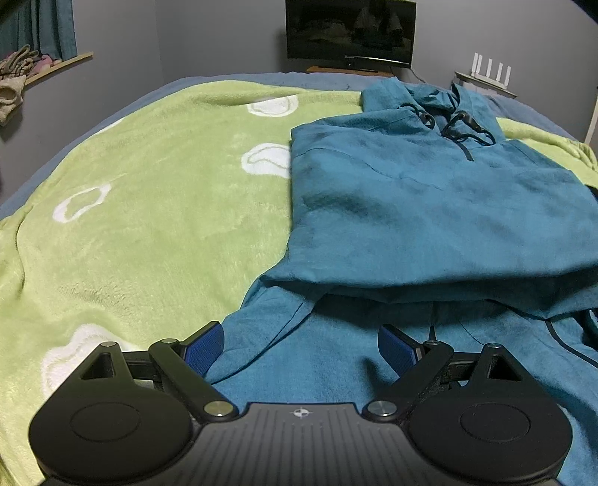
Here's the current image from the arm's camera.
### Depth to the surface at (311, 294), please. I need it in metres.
0.197 m or so.

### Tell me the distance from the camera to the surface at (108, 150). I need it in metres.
I'd estimate 0.419 m.

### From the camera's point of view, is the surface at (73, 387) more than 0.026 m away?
Yep.

